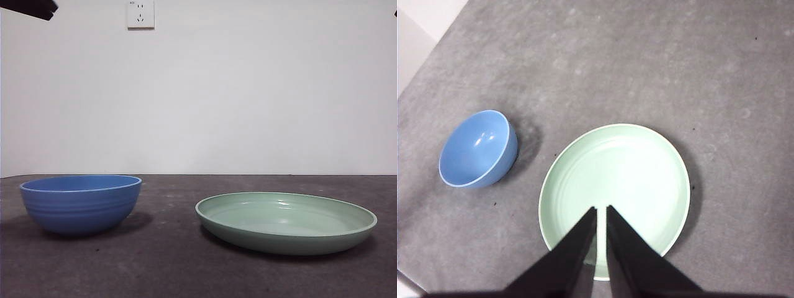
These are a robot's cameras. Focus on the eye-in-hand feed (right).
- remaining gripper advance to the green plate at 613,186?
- 9 in.
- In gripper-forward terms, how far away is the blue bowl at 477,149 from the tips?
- 14 in.
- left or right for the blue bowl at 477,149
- Left.
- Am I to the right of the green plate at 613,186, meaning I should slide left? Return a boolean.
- False
